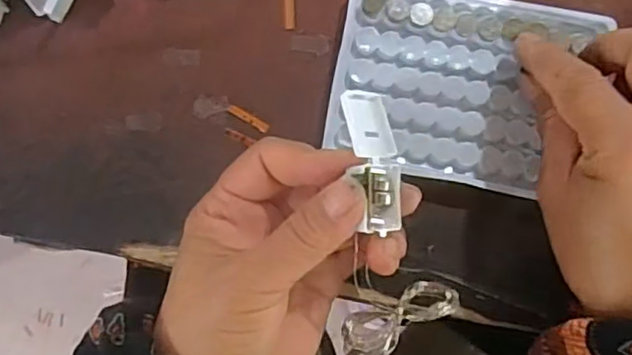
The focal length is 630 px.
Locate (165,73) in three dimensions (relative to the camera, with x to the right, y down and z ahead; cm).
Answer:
(-7.5, -5.2, 31.2)

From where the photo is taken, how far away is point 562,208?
0.892 ft

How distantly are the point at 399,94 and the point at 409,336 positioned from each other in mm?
225

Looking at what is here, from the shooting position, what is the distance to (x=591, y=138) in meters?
0.252

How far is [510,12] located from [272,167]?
0.149m

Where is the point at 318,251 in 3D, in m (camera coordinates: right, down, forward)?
(0.001, 0.028, 0.234)

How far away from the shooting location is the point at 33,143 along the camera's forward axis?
30.8cm

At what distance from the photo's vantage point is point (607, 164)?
0.246 m

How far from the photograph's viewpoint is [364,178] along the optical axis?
0.774 feet

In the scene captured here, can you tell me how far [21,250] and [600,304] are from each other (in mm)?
959

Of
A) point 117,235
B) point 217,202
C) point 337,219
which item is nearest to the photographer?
point 337,219

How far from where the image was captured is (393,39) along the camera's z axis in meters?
0.313

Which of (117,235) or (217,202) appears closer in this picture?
(217,202)

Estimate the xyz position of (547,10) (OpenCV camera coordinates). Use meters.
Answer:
(0.114, -0.082, 0.314)

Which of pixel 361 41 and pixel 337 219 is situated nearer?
pixel 337 219

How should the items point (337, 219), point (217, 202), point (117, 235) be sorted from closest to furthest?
point (337, 219)
point (217, 202)
point (117, 235)

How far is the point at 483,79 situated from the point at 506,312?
115mm

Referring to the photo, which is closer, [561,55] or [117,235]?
[561,55]

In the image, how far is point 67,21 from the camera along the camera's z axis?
309 millimetres

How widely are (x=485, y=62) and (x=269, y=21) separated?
10.9 centimetres

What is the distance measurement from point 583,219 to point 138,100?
0.212 meters

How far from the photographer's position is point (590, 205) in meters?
0.257

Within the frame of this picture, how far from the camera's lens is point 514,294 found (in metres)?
0.313
